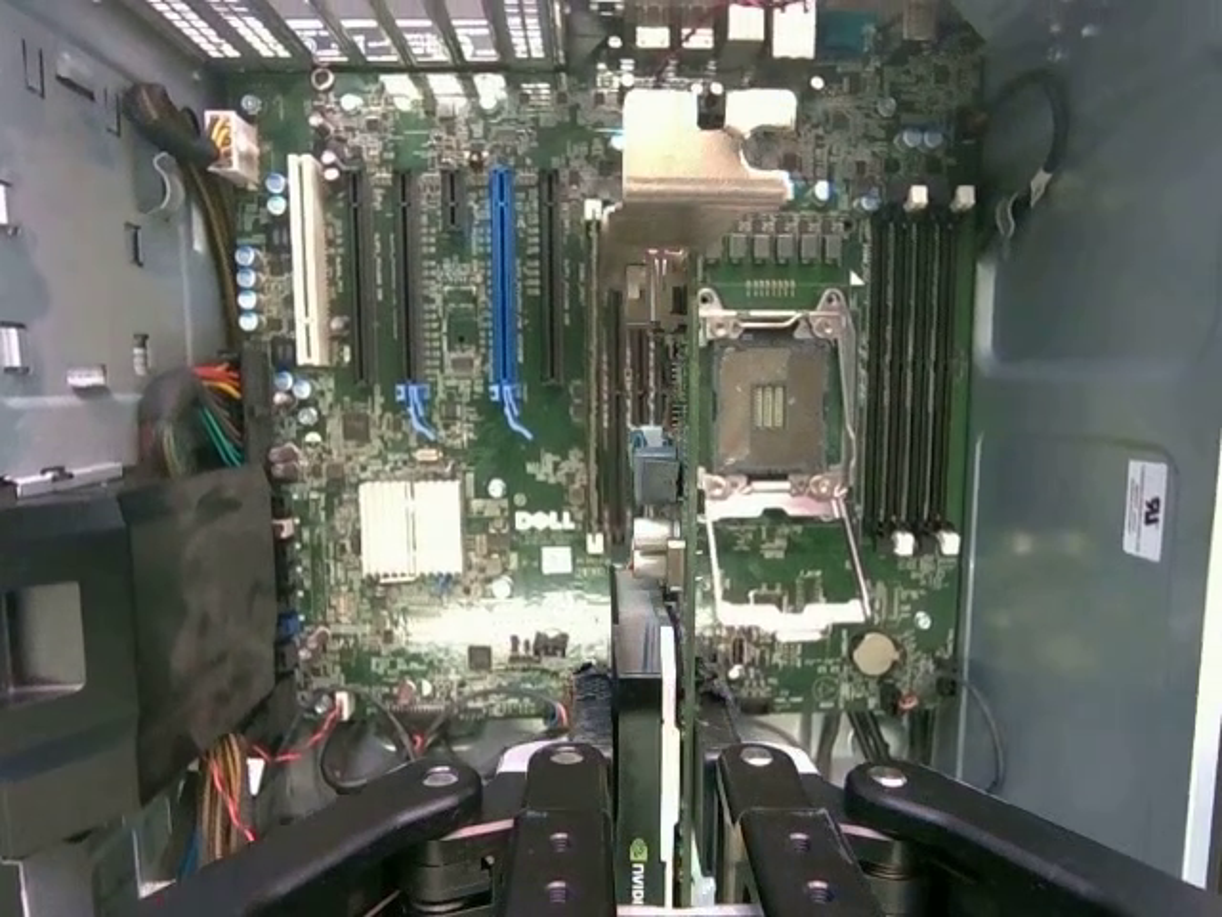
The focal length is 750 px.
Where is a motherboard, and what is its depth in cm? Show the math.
Pixel: (499, 425)
Opposite edges: (273, 382), (966, 361)
Size in the image = √((966 - 273)² + (382 - 361)²) = 693 px
True size ≈ 30.2 cm
Depth = focal length × true size / size in the image = 750 × 30.2 / 693 = 32.7 cm
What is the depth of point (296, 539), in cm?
33.5
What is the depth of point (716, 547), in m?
0.34
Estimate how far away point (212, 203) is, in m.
0.31
